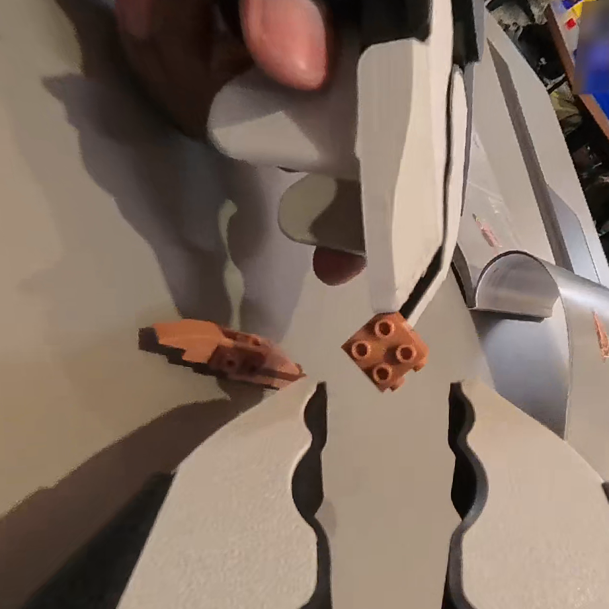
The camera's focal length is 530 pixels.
Operator: What distance is the spot at (218, 207) from the camera at (cm)? Answer in JSON.
Robot: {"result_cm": 21.5}
Operator: Please compute the straight-line distance between the spot at (480, 118) and the spot at (335, 392). Give it in cm. Answer in JSON.
Robot: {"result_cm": 38.7}
Operator: How far are the spot at (253, 209) and the spot at (479, 178) from each other (cm)? Answer in JSON.
Robot: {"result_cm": 25.2}
Operator: Give the 3D distance separating the spot at (305, 381) and the spot at (218, 207). Give it in cm. Answer in JSON.
Robot: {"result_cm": 10.9}
Operator: Which is the far one, the spot at (335, 392) or the spot at (479, 173)? Answer in JSON.
Robot: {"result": "spot at (479, 173)"}
Operator: For this image, determine the depth of the spot at (253, 209). Give it in cm. Answer in JSON.
Robot: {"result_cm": 22.7}
Operator: What's the distance to the spot at (480, 118) from the camera position (cm)? Answer in JSON.
Robot: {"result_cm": 50.3}
Operator: depth from camera for the spot at (305, 381)
Give it in cm. Answer in JSON.
Robot: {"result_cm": 12.3}
